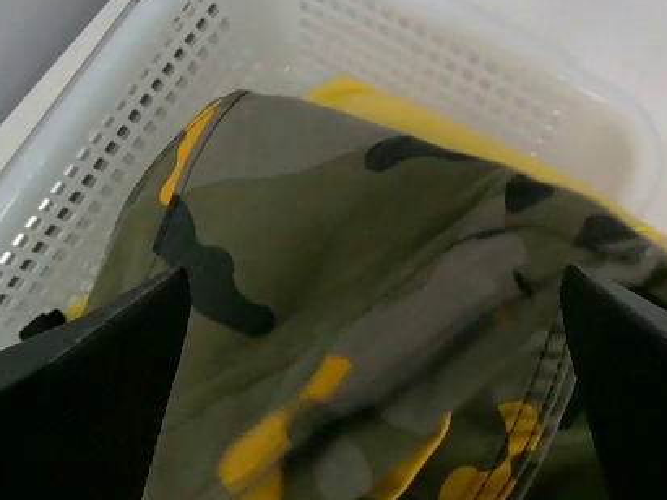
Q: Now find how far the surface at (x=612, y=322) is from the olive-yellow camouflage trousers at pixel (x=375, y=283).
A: about 14.4 cm
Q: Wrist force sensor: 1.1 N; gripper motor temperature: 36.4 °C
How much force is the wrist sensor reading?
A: The wrist force sensor reads 1.1 N.
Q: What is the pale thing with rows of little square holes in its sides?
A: It is a white plastic basket.
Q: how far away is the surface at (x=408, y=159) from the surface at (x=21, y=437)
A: about 20.1 cm
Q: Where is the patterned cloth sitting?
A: It is in the white plastic basket.
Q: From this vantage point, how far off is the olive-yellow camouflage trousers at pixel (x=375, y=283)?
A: about 25.4 cm
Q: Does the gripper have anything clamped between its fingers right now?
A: No, its two fingers are wide apart and nothing looks clamped between them, though they are close to the fabric.
